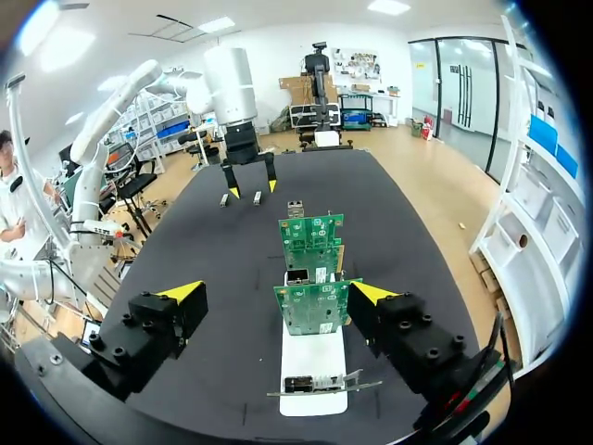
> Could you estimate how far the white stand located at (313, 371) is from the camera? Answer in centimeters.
~18.1 cm
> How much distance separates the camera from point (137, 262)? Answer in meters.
~0.368 m
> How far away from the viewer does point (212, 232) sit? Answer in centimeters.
~42.4 cm
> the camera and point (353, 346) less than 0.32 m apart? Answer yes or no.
yes
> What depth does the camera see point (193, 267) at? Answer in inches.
~13.6 in
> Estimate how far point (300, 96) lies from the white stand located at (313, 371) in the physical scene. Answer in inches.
~138.7 in
